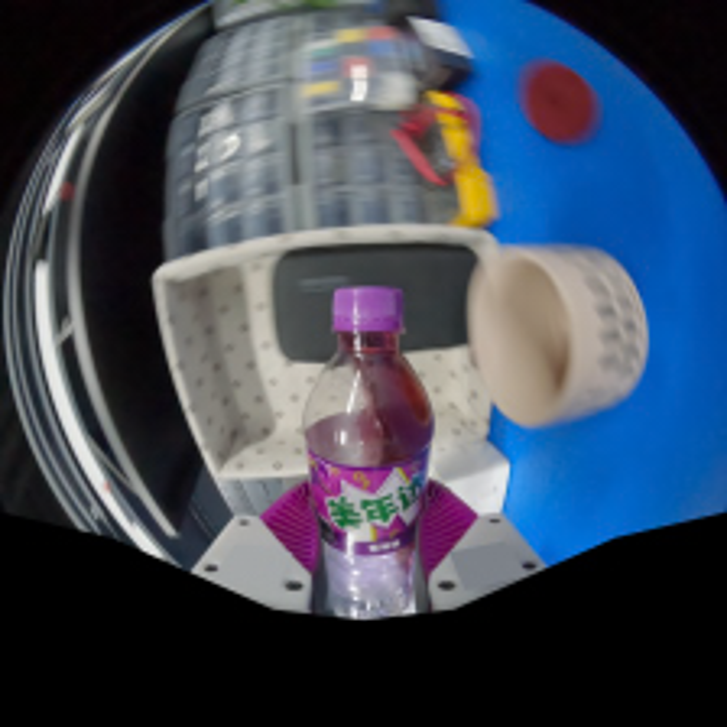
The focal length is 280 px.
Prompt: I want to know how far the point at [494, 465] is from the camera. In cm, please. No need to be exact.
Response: 28 cm

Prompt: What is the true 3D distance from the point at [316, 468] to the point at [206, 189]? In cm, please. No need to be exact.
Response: 36 cm

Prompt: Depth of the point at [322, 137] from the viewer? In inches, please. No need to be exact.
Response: 11 in

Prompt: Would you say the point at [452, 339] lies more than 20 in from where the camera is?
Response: no

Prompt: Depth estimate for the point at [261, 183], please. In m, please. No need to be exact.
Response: 0.28 m

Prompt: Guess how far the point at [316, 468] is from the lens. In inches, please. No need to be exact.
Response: 4 in

